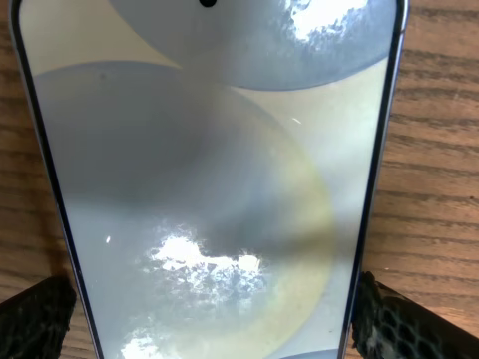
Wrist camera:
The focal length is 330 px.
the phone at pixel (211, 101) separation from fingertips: 5.6 cm.
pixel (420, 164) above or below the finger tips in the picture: Above.
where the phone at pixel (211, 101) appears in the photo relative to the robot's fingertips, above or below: Above.
